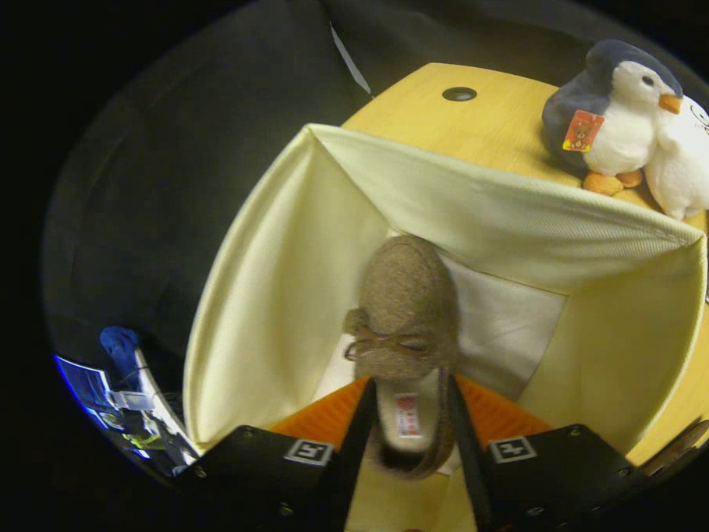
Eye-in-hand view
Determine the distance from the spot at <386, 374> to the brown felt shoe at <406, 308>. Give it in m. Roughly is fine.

The segment joining the spot at <386, 374> and the brown felt shoe at <406, 308> has a length of 0.06 m.

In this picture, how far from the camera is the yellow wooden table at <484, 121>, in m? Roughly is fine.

Measured from the camera, the yellow wooden table at <484, 121> is 0.27 m away.

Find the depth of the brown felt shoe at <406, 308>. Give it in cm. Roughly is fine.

Seen from the camera, the brown felt shoe at <406, 308> lies at a depth of 18 cm.

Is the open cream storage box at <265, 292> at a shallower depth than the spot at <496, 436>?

nope

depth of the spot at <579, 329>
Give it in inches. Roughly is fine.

The estimated depth of the spot at <579, 329> from the camera is 5 in.

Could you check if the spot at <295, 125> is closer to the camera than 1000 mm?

yep

